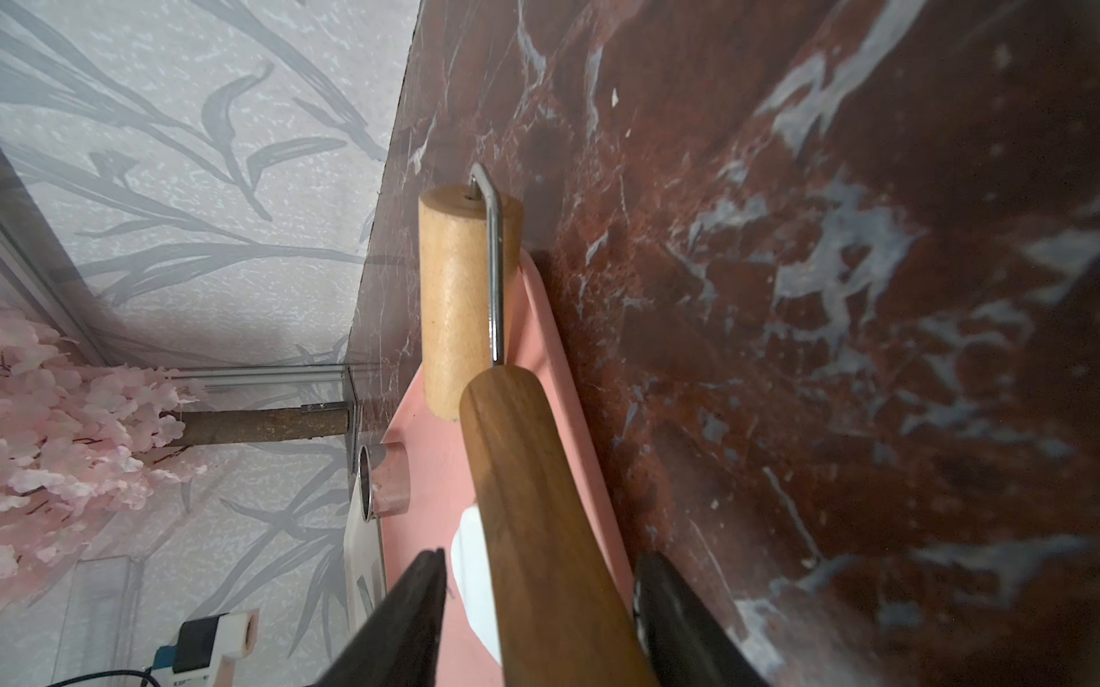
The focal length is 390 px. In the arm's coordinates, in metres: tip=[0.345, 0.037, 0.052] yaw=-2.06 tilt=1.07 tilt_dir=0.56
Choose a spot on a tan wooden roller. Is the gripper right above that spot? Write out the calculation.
Tan wooden roller: at (452, 216)
Where the gripper would land: (669, 519)
Gap right in the picture ≈ -0.048 m
Gap up in the picture ≈ 0.091 m
Picture right, in the arm's axes = (cos(yaw), sin(yaw)) = (cos(-2.06), sin(-2.06)) = (-0.470, -0.883)
Picture up, in the arm's axes = (-sin(yaw), cos(yaw)) = (0.883, -0.470)
Move = gap right * picture right + gap up * picture up = -0.048 * (-0.470, -0.883) + 0.091 * (0.883, -0.470) = (0.103, 0.000) m
Target = tip + move = (0.345, 0.037) + (0.103, 0.000) = (0.448, 0.037) m
Distance to move = sqrt(0.103^2 + 0.000^2) = 0.103 m
Lined up (within 0.02 m)? 0.103 >= 0.02, so no
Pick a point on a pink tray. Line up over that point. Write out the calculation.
Pink tray: at (441, 482)
Where the gripper would land: (669, 519)
Gap right in the picture ≈ -0.206 m
Gap up in the picture ≈ -0.049 m, after correcting for the viewing angle (in raw pixels, the point is above the landing spot)
Picture right, in the arm's axes = (cos(yaw), sin(yaw)) = (cos(-2.06), sin(-2.06)) = (-0.470, -0.883)
Picture up, in the arm's axes = (-sin(yaw), cos(yaw)) = (0.883, -0.470)
Move = gap right * picture right + gap up * picture up = -0.206 * (-0.470, -0.883) + (-0.049) * (0.883, -0.470) = (0.054, 0.205) m
Target = tip + move = (0.345, 0.037) + (0.054, 0.205) = (0.399, 0.242) m
Distance to move = sqrt(0.054^2 + 0.205^2) = 0.212 m
Lined up before the move (within 0.02 m)? 0.212 >= 0.02, so no
